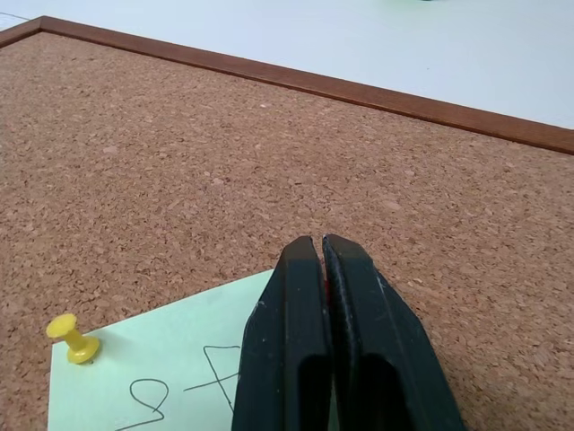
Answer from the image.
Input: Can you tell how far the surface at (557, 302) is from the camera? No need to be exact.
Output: 10cm.
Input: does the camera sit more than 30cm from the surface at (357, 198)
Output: Nope.
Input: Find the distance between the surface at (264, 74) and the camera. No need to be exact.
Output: 20cm.
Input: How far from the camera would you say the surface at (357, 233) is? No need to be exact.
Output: 12cm.
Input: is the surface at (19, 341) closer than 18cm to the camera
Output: Yep.
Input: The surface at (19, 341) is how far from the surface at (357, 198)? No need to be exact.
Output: 12cm.
